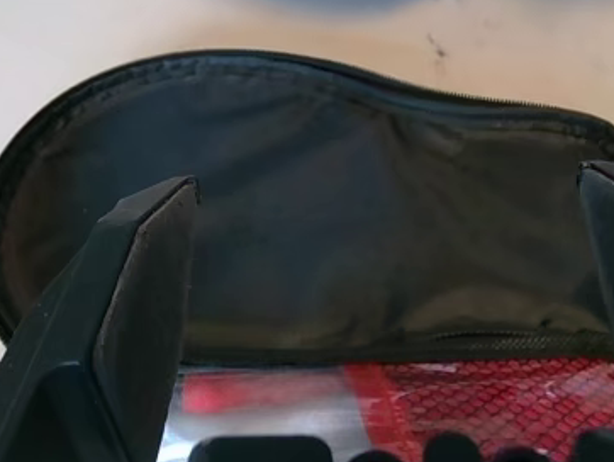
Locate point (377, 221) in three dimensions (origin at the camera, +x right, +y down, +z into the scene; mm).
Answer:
(28, -4, 266)

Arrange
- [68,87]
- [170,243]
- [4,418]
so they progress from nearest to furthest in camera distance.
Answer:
[4,418] → [170,243] → [68,87]

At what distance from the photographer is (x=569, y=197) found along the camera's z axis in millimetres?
263

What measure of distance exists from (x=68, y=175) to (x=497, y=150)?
18.1 centimetres

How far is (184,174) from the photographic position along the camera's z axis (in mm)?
287

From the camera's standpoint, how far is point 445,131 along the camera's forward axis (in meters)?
0.289

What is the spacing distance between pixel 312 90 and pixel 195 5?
0.357ft

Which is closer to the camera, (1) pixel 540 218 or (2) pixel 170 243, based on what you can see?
(2) pixel 170 243

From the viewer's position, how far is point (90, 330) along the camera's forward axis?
8.3cm

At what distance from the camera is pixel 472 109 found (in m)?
0.289

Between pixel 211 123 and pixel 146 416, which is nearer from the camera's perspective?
pixel 146 416

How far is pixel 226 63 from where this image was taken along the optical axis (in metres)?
0.320

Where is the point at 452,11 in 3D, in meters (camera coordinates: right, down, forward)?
(0.079, -0.121, 0.355)

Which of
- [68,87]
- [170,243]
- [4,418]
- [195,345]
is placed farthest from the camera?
[68,87]

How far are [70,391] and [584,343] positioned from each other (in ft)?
0.601

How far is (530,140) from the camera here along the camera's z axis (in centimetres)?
27.9

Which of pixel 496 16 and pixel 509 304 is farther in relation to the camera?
pixel 496 16

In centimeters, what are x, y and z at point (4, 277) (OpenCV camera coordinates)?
(-10.7, 1.6, 24.5)

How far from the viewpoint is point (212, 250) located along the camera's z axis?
0.262 meters

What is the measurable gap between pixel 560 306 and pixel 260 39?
20.7 cm

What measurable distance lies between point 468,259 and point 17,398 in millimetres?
199

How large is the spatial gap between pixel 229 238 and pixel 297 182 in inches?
1.50

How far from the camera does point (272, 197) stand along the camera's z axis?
0.277 m
